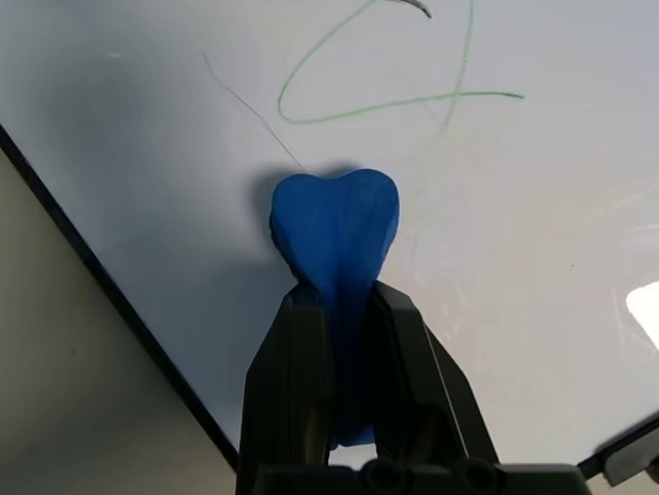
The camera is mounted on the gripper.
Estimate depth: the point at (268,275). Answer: 15.7 centimeters
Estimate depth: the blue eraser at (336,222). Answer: 13.7 centimeters
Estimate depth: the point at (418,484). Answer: 6.3 centimeters
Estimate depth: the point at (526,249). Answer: 15.7 centimeters
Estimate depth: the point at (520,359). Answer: 15.7 centimeters
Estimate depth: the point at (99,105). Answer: 15.7 centimeters
